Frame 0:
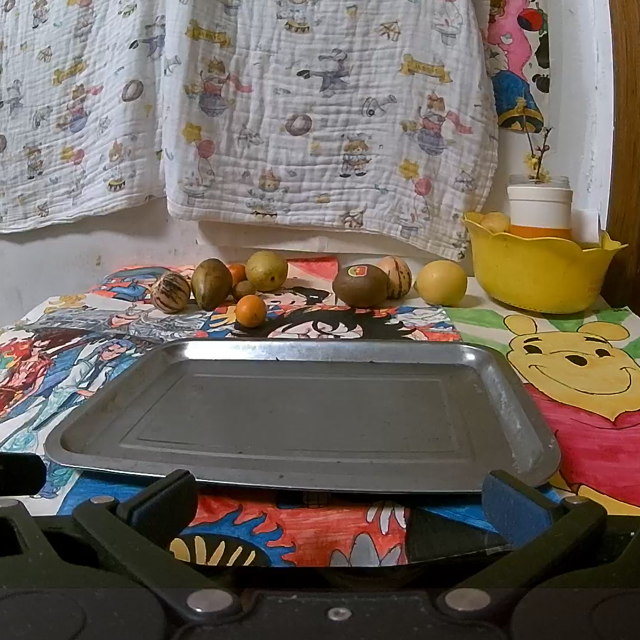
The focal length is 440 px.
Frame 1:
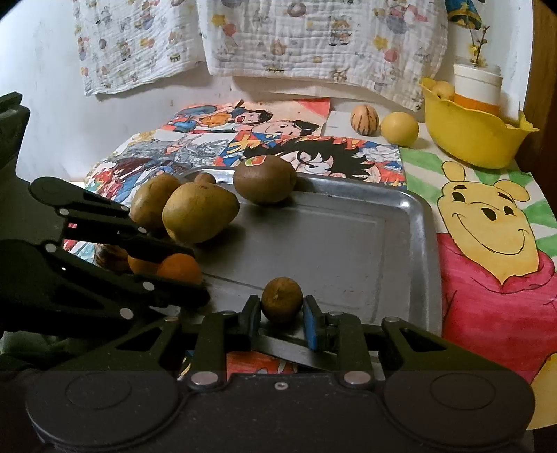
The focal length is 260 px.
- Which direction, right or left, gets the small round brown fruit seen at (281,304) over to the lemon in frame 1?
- right
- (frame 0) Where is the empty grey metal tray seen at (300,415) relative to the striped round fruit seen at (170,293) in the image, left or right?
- right
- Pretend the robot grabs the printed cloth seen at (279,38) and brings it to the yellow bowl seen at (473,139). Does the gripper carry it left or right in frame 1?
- right
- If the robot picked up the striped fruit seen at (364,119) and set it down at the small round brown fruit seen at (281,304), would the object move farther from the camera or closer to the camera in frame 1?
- closer
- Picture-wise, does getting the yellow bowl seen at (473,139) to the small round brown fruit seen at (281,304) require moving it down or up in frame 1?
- down
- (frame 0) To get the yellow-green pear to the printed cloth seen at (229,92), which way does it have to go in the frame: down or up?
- up
